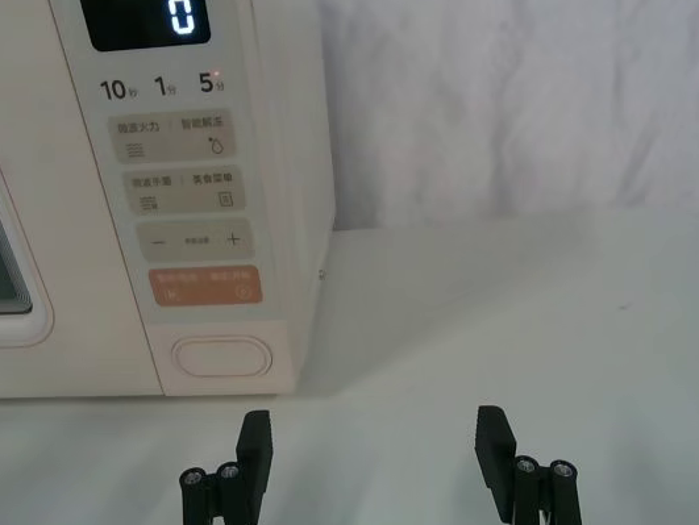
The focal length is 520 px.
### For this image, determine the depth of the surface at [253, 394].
305 mm

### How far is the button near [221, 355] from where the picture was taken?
291 mm

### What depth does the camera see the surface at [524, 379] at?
319 mm

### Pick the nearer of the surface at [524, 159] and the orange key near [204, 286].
the orange key near [204, 286]

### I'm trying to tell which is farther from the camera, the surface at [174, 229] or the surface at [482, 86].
the surface at [482, 86]

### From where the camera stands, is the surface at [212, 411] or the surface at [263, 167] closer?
the surface at [263, 167]

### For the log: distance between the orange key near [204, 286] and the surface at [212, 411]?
88 mm

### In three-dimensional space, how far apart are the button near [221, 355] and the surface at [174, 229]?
79 mm

